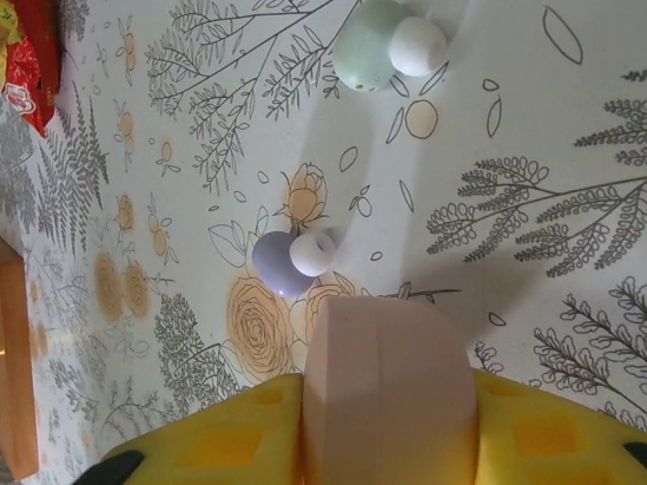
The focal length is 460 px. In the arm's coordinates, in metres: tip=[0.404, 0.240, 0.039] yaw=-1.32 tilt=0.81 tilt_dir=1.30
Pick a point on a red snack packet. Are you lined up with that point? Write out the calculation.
Red snack packet: pixel (27, 79)
Spot straight below the gripper: (447, 363)
Gap right in the image: about -0.265 m
Gap up in the image: about 0.108 m
Image right, in the arm's axes = (cos(yaw), sin(yaw)) = (cos(-1.32), sin(-1.32)) = (0.248, -0.969)
Image up, in the arm's axes = (-sin(yaw), cos(yaw)) = (0.969, 0.248)
Move = gap right * image right + gap up * image up = -0.265 * (0.248, -0.969) + 0.108 * (0.969, 0.248) = (0.039, 0.284) m
Target = tip + move = (0.404, 0.240) + (0.039, 0.284) = (0.443, 0.524) m
Distance to move = sqrt(0.039^2 + 0.284^2) = 0.287 m
Lined up (within 0.02 m)? 0.287 >= 0.02, so no
